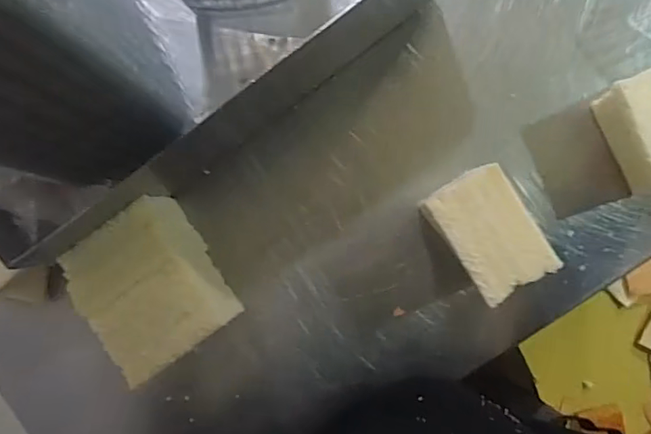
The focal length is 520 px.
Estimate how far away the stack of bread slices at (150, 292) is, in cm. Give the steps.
Edges: (104, 224), (194, 349)
Real size ≈ 14.2 cm
Apparent size = sqrt((194 - 104)^2 + (349 - 224)^2) = 154 px
Distance = focal length * real size / apparent size = 520 * 14.2 / 154 = 47.9 cm
